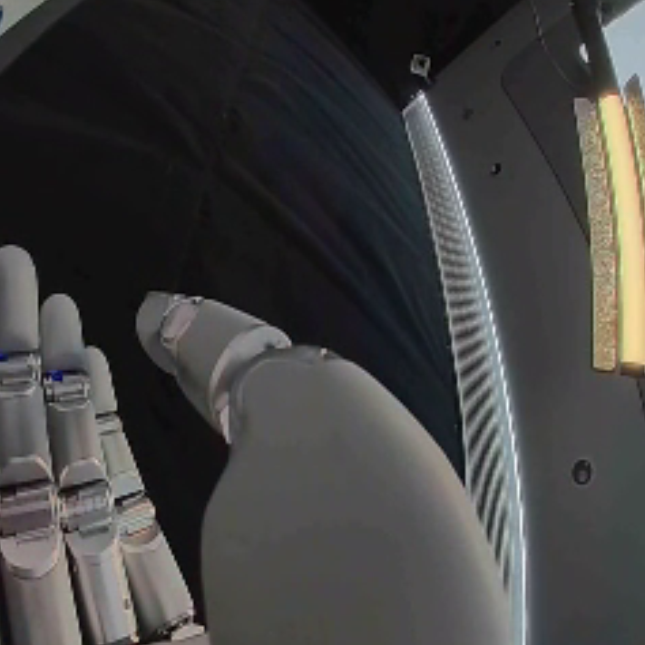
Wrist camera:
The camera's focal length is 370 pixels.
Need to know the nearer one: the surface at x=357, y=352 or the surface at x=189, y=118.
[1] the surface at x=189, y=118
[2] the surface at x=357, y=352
[1]
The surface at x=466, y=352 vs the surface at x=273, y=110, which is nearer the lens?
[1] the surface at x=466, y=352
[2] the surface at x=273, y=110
[2]
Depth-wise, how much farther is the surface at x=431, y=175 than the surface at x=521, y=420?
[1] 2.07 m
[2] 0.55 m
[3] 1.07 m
[3]
